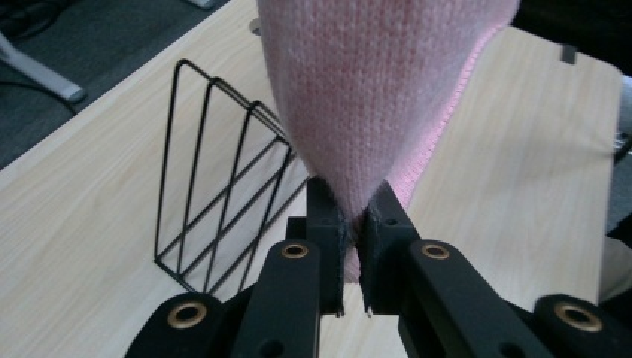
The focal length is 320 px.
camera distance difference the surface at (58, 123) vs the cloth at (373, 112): 115.3 cm
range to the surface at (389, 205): 8.9 cm
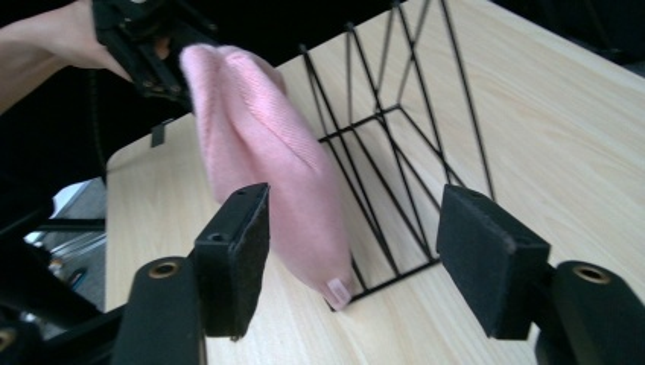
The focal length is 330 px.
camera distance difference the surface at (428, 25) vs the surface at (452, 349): 22.8 cm
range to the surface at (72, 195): 141.1 cm
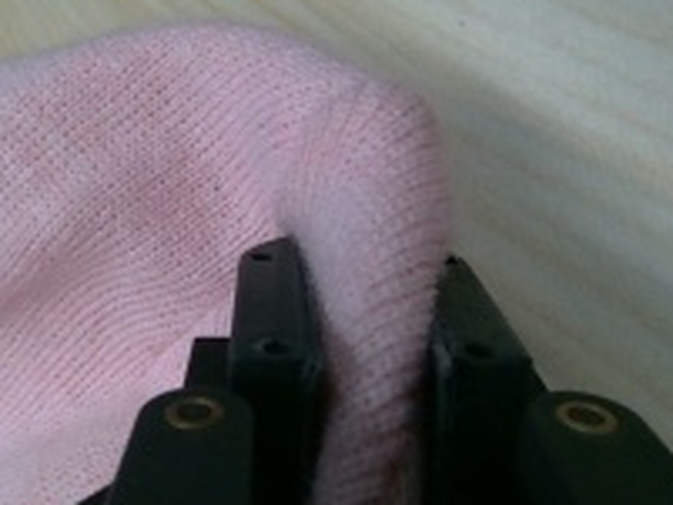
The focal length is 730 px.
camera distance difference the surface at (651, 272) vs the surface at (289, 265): 2.1 cm
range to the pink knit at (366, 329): 8.3 cm
